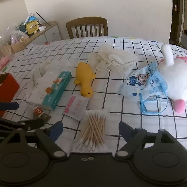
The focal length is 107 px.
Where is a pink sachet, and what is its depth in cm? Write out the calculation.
Position in the image: (76, 106)
Edge pixels: (71, 117), (81, 95)
Span in pixels = sqrt((81 - 71)^2 + (117 - 95)^2) = 24 px
Actual span ≈ 4.8 cm
Depth = focal length * actual span / span in pixels = 107 * 4.8 / 24 = 21.4 cm
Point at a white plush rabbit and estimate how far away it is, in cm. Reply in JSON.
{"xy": [180, 77], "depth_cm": 14.7}
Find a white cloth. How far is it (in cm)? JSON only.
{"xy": [113, 57], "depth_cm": 25.4}
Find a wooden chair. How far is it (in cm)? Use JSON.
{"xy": [87, 21], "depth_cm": 84.8}
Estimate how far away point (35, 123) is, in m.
0.163
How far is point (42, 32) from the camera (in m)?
0.764
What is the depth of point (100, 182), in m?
0.037
